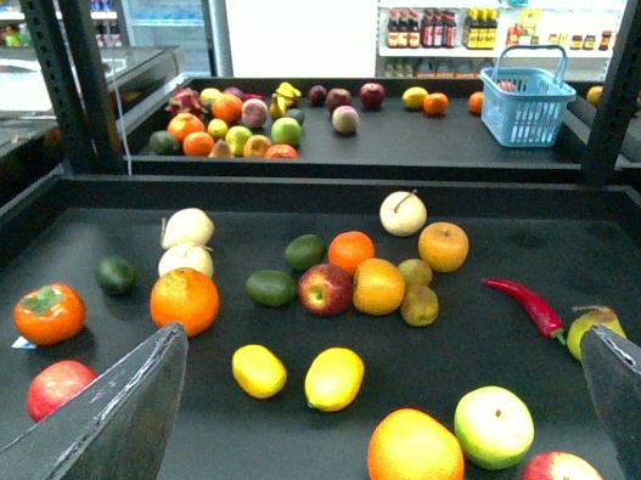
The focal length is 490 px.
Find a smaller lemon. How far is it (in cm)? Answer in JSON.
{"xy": [259, 368], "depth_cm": 60.0}
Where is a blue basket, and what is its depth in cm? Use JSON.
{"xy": [528, 105], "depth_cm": 129.9}
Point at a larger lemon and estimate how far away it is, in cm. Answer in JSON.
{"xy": [333, 379], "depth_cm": 57.8}
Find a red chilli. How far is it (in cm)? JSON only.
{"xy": [533, 305], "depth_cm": 73.3}
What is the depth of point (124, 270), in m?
0.766
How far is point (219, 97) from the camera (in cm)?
150.9
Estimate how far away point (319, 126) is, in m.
1.502
